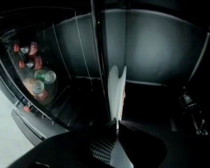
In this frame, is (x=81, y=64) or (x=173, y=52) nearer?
(x=173, y=52)

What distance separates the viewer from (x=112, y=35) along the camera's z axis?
0.740 ft

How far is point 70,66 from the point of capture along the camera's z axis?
365 millimetres

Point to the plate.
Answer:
[116,90]

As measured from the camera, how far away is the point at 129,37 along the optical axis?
0.698 ft

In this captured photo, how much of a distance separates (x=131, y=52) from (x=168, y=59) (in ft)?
0.47

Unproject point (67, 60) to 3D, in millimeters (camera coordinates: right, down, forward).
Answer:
(-186, -116, 347)

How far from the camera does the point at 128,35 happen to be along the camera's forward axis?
8.23 inches

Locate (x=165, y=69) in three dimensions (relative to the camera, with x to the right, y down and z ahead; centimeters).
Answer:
(24.1, -6.1, 23.0)

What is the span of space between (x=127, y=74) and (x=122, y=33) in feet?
0.54

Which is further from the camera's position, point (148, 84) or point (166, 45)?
point (148, 84)

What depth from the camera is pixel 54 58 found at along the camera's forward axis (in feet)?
1.21

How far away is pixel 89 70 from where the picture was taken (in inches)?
13.62

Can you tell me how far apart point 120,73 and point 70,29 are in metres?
0.28

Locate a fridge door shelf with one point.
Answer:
(35, 77)

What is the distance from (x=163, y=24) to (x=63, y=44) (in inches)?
15.22

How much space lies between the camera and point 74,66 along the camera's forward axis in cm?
36.0

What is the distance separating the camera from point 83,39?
0.848 feet
